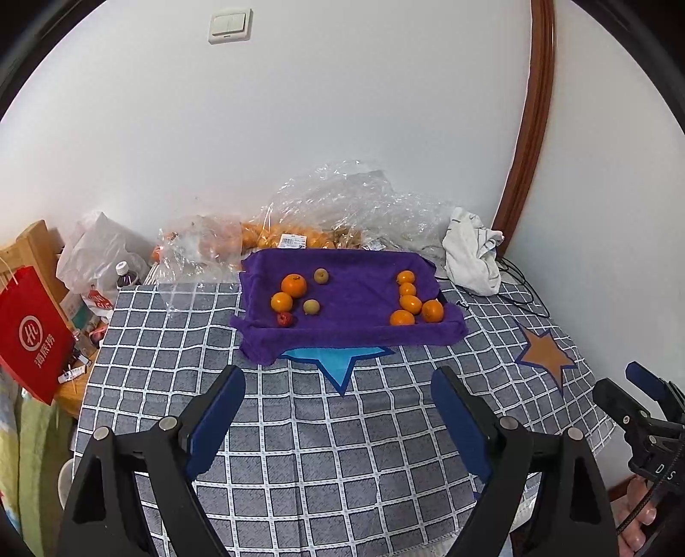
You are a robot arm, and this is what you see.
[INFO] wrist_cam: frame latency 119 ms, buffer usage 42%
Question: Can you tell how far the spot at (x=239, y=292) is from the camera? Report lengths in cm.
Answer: approx. 43.8 cm

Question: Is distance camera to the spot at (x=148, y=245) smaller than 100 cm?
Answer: yes

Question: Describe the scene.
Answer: A table with a grey checked cloth stands against a white wall, with a purple cloth holding orange fruits and a few other round items. Clear plastic bags with more orange fruit sit behind it, next to a bunched white cloth and black cables. A red bag is on the left, and dark gripper fingers reach in from the bottom.

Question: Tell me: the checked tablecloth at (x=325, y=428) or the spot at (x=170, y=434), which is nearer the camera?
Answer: the spot at (x=170, y=434)

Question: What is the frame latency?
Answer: The frame latency is 119 ms.

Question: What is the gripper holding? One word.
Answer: Nothing

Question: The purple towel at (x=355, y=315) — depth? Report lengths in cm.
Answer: approx. 43.2 cm

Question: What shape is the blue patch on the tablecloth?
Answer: It looks like a star, partly covered by the cloth above it.

